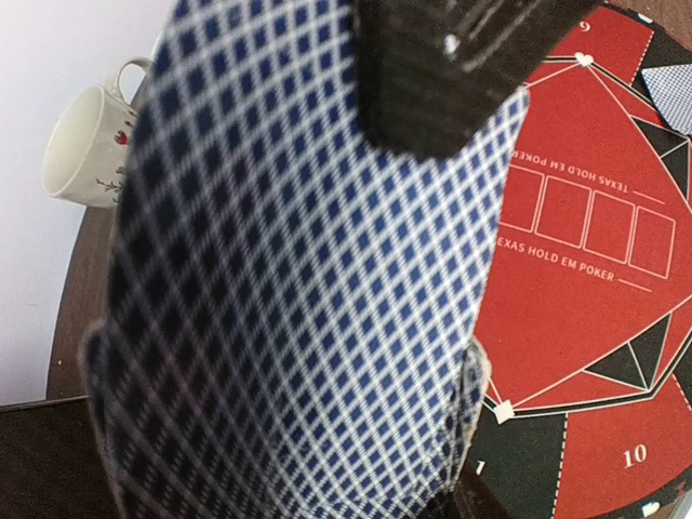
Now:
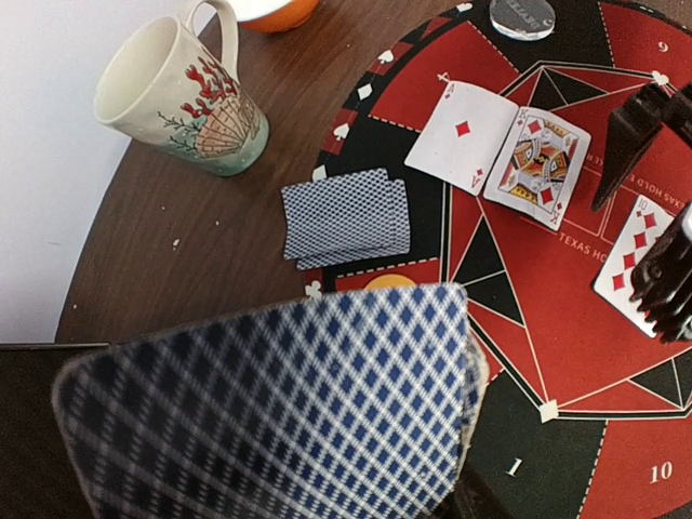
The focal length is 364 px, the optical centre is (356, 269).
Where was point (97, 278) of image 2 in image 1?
[76, 333]
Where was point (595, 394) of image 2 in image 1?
[550, 388]
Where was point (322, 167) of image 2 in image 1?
hidden
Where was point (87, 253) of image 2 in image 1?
[63, 310]
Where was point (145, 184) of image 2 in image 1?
[106, 239]
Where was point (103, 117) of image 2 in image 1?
[51, 190]
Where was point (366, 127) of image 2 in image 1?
hidden
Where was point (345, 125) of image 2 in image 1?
hidden
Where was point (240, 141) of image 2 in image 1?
hidden
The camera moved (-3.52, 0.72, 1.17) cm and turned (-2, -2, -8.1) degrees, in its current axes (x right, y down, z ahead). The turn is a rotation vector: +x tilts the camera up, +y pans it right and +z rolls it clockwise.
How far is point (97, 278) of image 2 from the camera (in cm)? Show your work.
Match in image 1: (76, 333)
Lens distortion: too large to triangulate
Depth by eye ~ 36.8 cm
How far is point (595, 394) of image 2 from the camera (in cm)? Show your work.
Match in image 1: (550, 388)
Lens distortion: too large to triangulate
Depth by eye ~ 19.9 cm
